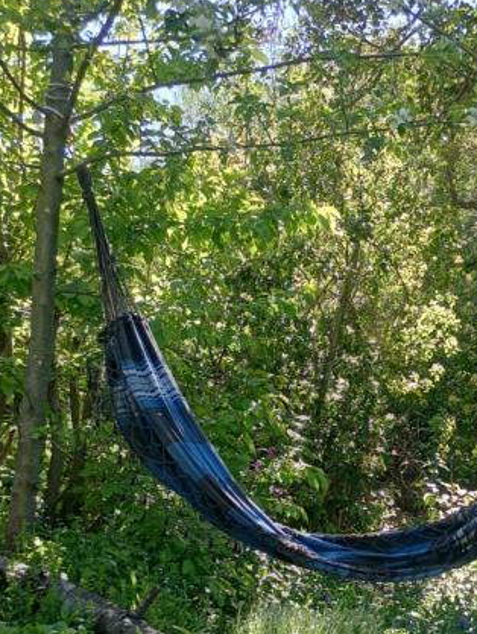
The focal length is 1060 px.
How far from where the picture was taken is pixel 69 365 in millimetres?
3961

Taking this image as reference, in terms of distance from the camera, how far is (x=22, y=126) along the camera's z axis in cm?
324

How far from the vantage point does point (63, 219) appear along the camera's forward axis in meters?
3.65

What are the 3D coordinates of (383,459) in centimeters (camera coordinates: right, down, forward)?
(75, 74, 545)

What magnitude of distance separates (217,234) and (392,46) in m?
0.80

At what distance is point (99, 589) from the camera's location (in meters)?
3.14

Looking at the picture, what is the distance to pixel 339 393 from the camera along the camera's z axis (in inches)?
199

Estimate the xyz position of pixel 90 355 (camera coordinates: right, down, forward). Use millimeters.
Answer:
(-520, 138, 3828)

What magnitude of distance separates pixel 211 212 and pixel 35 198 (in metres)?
0.59

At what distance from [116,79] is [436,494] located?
7.74ft

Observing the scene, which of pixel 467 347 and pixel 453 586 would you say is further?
pixel 467 347

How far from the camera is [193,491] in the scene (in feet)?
9.58

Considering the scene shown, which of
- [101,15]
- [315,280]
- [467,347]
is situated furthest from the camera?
[467,347]

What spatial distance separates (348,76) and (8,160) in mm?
1176

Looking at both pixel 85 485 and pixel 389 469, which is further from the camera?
pixel 389 469

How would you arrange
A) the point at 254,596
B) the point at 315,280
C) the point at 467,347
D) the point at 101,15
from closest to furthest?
1. the point at 101,15
2. the point at 254,596
3. the point at 315,280
4. the point at 467,347

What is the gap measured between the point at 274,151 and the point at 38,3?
5.06 feet

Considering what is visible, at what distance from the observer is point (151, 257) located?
3.57 metres

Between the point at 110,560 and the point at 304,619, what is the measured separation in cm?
69

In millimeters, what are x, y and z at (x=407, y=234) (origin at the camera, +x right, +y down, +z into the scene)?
(831, -401, 5206)

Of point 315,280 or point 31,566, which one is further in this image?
point 315,280

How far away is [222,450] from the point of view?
3.73 metres

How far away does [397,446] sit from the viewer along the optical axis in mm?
5745
